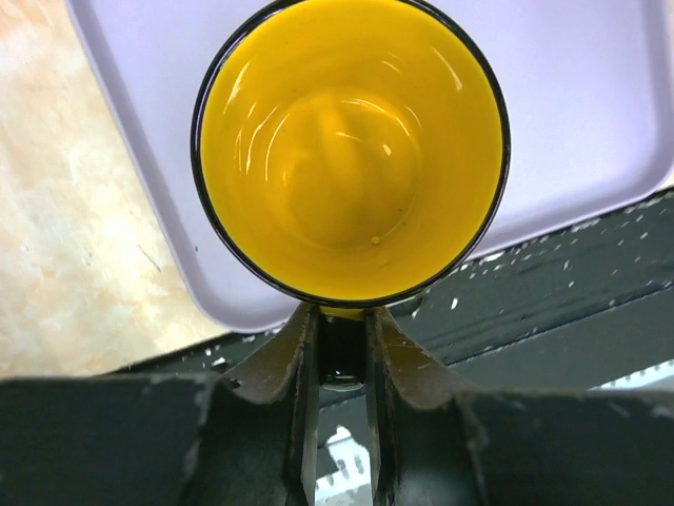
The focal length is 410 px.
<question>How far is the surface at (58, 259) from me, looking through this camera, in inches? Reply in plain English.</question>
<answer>The surface at (58, 259) appears at a camera distance of 9.2 in.</answer>
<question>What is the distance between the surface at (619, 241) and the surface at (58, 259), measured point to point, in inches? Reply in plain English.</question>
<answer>The Euclidean distance from the surface at (619, 241) to the surface at (58, 259) measures 13.6 in.</answer>
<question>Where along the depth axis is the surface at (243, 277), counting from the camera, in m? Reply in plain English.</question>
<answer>Looking through the camera, the surface at (243, 277) is about 0.245 m away.</answer>
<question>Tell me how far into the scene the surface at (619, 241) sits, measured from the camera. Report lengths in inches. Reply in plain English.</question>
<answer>The distance from the camera to the surface at (619, 241) is 10.5 in.</answer>
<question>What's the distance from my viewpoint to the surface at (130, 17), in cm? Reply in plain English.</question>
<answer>The depth of the surface at (130, 17) is 21.2 cm.</answer>
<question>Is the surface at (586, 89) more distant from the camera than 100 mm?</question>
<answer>yes</answer>
